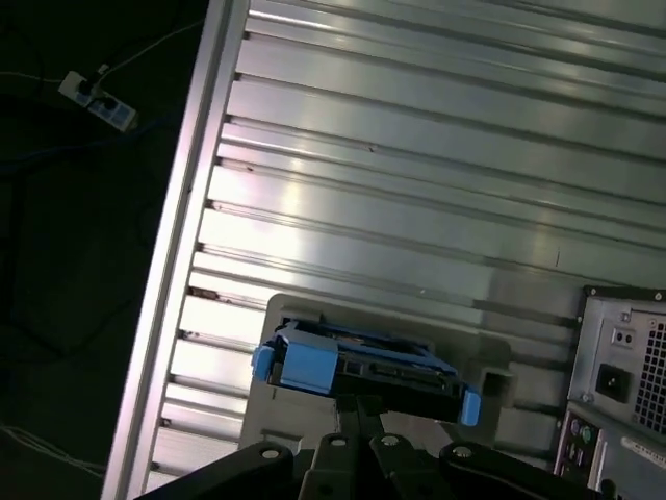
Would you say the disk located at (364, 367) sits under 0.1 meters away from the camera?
nope

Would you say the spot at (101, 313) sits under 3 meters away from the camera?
yep

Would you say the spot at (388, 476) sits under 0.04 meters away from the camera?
nope

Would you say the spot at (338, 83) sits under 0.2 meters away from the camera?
nope

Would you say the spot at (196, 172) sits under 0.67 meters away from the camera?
yep

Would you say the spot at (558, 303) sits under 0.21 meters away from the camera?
nope

